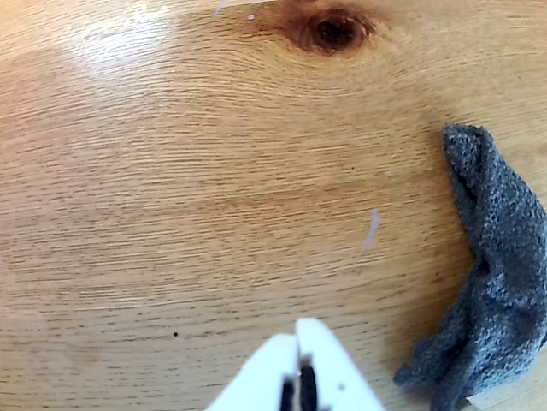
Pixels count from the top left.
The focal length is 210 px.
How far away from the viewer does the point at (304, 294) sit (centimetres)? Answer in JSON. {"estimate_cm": 9.5}
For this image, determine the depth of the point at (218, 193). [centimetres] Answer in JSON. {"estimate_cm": 10.0}
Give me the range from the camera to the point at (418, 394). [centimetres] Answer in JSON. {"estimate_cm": 8.9}
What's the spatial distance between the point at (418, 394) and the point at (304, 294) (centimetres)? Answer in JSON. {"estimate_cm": 6.4}
